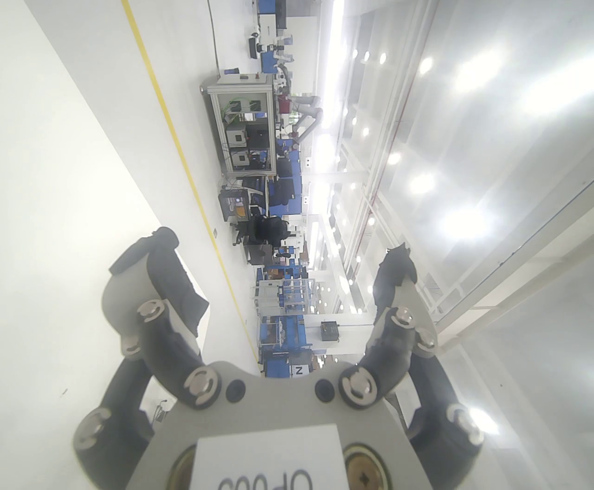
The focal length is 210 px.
By what amount is pixel x=369, y=178 deeper than pixel x=177, y=119? (Unit: m) Format: JSON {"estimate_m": 3.78}
Need depth of pixel x=366, y=215 from the camera. (Unit: m) Format: JSON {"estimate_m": 6.12}
What's the spatial distance between pixel x=255, y=138 and pixel x=366, y=215? (Unit: m) Format: JSON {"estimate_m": 4.15}
How much distance lies between pixel x=501, y=379 and pixel x=177, y=119, point to point? (Unit: m) Format: JSON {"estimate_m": 6.52}
Using depth, how far is pixel x=369, y=178 from pixel x=223, y=299? (Unit: m) Format: JSON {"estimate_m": 4.95}
